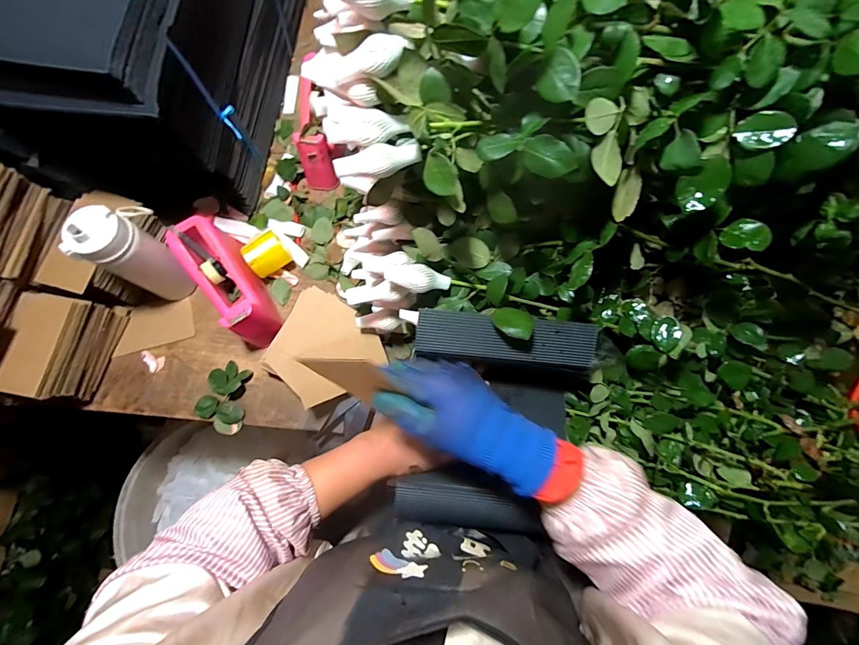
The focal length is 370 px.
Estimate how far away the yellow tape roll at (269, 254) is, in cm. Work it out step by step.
Opposite edges: (249, 267), (282, 242)
Actual size ≈ 6.9 cm
Size in the image = √((282 − 249)² + (267 − 242)²) = 41 px
Depth = focal length × actual size / size in the image = 370 × 6.9 / 41 = 62.3 cm
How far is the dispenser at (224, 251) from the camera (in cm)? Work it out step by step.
Opposite edges: (183, 220), (268, 346)
Actual size ≈ 24.2 cm
Size in the image = √((268 − 183)² + (346 − 220)²) = 152 px
Depth = focal length × actual size / size in the image = 370 × 24.2 / 152 = 58.9 cm
